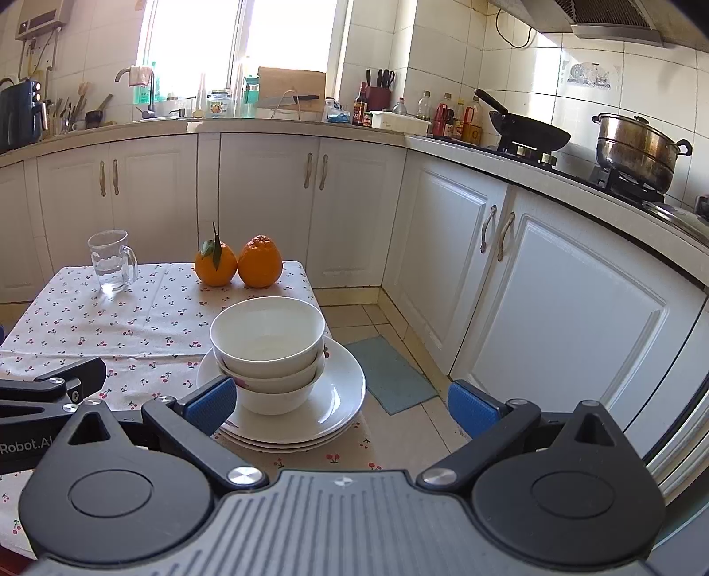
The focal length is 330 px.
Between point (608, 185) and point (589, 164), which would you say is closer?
point (608, 185)

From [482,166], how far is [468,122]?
2.729 ft

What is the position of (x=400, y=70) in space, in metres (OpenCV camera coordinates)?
(0.284, -1.165, 1.327)

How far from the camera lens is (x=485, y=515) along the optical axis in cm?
4.1

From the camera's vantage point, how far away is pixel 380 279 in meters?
1.583

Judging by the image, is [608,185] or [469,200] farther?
[469,200]

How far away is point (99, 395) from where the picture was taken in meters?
0.313

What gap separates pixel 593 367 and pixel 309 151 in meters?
1.155

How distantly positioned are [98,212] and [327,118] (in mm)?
1136

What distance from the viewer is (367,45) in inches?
53.80

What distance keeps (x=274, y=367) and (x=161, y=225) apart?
3.808ft

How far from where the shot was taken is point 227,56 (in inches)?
50.61

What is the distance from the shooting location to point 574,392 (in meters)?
0.599

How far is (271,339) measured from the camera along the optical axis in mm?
330

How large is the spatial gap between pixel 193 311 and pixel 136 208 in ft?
2.955

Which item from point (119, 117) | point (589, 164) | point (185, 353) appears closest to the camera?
point (185, 353)

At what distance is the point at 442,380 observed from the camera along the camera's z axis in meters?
1.131

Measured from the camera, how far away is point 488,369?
2.958 feet

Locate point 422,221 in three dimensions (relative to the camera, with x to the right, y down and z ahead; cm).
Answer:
(30.0, -31.5, 120.7)

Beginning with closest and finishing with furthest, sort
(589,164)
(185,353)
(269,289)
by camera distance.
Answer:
(185,353) < (269,289) < (589,164)

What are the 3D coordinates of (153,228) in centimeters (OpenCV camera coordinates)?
(-75.6, -30.1, 113.7)

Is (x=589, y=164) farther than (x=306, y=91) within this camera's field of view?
No

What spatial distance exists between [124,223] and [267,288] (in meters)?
0.940
